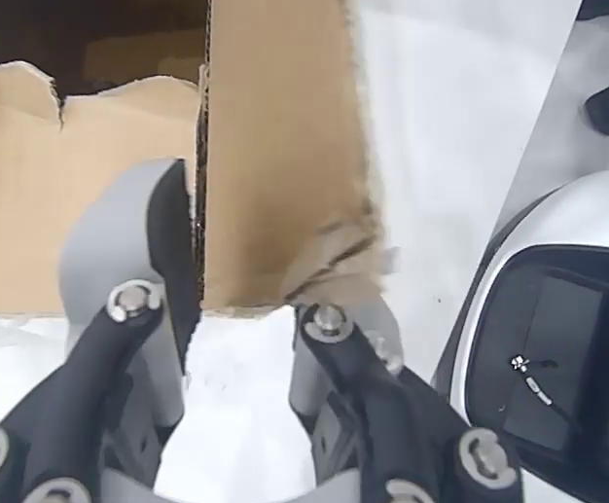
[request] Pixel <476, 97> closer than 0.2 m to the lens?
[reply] No.
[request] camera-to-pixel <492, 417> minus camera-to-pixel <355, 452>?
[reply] 0.623 m.
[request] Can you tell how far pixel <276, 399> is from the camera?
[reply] 0.337 m.
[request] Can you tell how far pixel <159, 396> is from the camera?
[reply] 0.095 m.
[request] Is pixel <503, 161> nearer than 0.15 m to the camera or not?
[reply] No.
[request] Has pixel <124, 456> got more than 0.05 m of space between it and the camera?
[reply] Yes.
